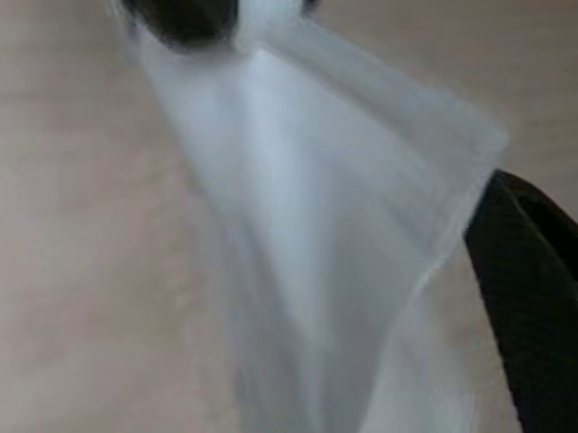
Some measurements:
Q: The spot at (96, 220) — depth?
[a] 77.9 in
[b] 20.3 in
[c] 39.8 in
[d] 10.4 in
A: d
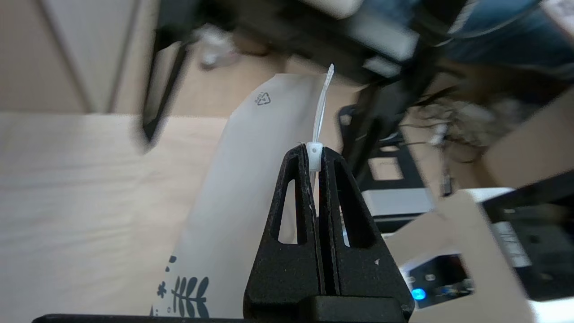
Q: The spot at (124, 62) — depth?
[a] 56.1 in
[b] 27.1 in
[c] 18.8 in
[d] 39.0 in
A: a
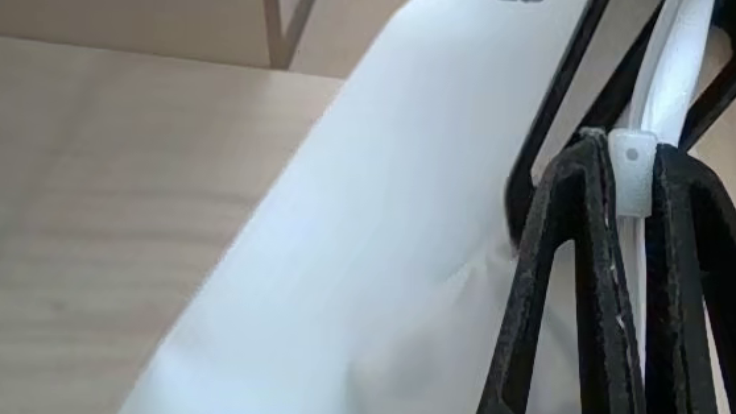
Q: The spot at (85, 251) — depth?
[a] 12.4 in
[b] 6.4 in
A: a
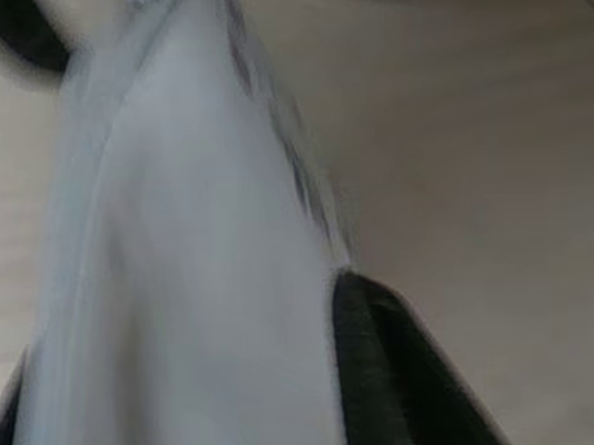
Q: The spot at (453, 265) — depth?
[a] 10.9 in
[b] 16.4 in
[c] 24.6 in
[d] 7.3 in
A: a
